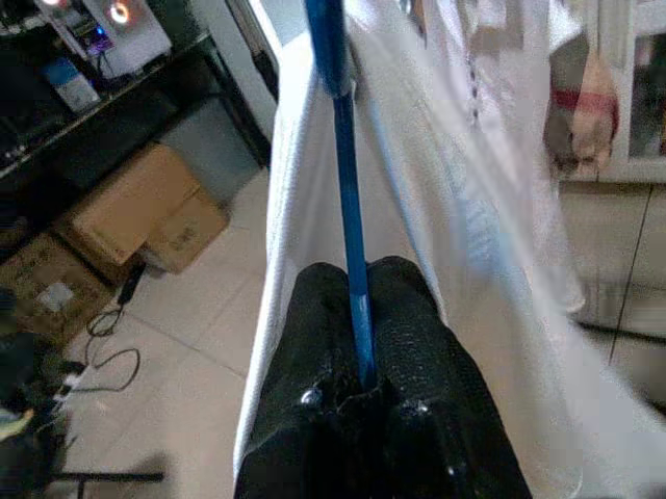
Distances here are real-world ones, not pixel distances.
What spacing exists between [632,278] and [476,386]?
1044mm

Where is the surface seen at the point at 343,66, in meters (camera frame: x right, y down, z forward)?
(0.002, -0.036, 0.085)

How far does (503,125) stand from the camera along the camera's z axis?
49.2 cm

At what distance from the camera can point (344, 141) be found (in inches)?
3.32

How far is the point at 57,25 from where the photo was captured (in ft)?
4.418

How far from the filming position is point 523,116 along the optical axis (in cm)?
46.0

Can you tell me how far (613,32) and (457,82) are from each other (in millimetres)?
476

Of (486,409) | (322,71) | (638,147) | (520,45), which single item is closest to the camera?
(486,409)

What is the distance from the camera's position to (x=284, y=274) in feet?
0.295

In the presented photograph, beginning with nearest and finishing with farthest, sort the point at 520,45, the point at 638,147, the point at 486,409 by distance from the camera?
the point at 486,409
the point at 520,45
the point at 638,147

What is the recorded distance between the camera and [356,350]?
0.214 ft

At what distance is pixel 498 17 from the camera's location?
416 millimetres

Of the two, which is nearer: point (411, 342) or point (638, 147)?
point (411, 342)

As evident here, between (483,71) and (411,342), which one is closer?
(411,342)

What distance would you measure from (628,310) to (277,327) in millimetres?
1011

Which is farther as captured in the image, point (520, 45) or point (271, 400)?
point (520, 45)

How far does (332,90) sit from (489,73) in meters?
0.465

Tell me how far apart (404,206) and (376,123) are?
0.074 feet

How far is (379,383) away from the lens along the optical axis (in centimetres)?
6.2

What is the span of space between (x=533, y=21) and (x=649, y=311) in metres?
0.741

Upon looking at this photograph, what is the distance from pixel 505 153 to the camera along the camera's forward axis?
0.500 metres

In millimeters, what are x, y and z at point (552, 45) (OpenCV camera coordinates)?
(192, -175, 368)

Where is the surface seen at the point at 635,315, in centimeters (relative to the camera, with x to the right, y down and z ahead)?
(61.9, 14.8, 85.7)
